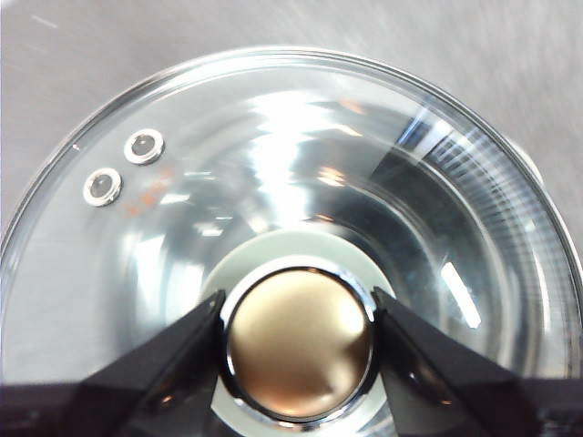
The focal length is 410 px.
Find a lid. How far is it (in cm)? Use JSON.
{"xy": [243, 158], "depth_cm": 17.9}
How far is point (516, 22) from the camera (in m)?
0.442
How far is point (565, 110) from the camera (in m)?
0.418
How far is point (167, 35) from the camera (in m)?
0.436
